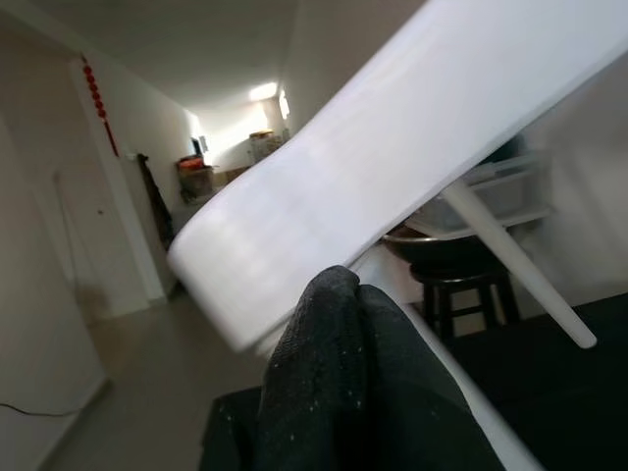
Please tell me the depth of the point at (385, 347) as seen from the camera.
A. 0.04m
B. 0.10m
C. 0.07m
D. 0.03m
C
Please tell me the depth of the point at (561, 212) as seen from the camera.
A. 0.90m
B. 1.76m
A
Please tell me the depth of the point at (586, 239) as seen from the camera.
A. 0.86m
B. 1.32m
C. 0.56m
A
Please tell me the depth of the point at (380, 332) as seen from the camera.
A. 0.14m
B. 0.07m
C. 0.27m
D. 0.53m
B
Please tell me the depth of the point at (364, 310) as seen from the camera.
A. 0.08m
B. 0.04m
A
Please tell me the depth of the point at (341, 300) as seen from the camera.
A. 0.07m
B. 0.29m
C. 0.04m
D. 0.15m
A
